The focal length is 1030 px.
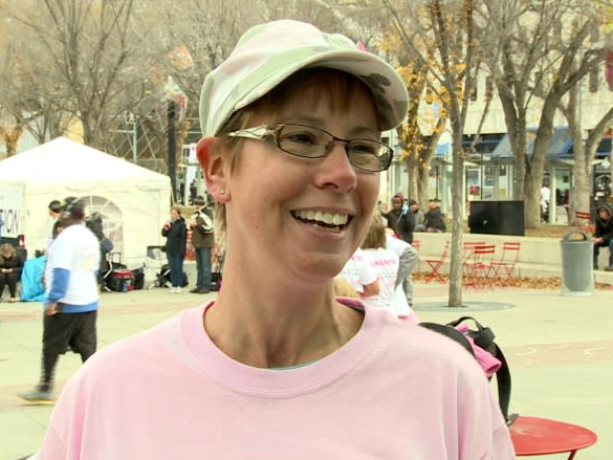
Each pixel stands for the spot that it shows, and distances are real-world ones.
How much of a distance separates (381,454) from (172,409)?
0.34 metres

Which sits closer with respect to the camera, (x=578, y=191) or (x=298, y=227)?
(x=298, y=227)

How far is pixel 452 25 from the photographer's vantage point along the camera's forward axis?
1661cm

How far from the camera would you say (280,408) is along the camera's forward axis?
1650mm

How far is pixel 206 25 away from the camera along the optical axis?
87.0 ft

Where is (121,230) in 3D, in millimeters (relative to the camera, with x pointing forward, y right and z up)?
(23096, -4127, 0)

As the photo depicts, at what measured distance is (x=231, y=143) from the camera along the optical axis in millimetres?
1787

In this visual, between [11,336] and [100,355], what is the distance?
1304 cm

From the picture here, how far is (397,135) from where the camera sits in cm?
3413

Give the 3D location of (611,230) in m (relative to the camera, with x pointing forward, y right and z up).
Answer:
(20.11, 6.02, 0.00)

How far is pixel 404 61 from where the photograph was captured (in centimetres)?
2832

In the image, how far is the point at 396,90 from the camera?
1.75m

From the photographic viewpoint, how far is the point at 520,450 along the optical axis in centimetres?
489

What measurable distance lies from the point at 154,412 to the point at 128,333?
12.8 metres

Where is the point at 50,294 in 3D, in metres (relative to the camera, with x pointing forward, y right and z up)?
(9.02, -2.22, -0.56)

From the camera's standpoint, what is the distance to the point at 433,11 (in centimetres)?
1603

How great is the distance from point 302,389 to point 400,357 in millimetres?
170

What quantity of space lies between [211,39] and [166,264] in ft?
23.4

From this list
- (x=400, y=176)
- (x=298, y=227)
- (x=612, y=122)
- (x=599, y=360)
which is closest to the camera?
(x=298, y=227)

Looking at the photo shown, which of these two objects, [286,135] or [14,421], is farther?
[14,421]

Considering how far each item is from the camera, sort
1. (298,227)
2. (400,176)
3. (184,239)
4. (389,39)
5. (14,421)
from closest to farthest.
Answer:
(298,227)
(14,421)
(184,239)
(389,39)
(400,176)

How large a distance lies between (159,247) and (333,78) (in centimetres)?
2134
